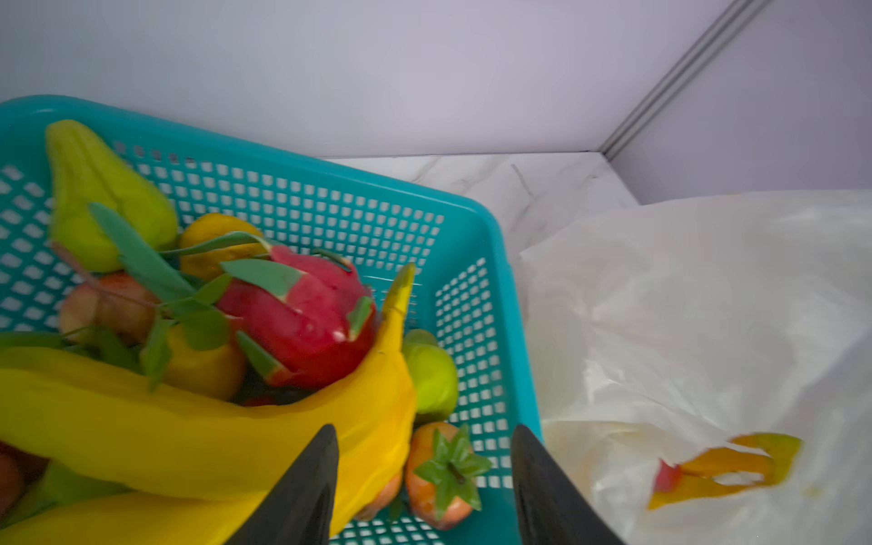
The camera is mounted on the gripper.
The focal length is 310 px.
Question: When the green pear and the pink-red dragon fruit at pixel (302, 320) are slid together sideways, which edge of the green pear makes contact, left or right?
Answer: right

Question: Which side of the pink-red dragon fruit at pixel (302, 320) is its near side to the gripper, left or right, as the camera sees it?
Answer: right

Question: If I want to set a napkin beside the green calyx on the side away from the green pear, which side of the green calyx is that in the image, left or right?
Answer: right

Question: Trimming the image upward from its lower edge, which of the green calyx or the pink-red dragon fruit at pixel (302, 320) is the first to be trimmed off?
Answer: the green calyx

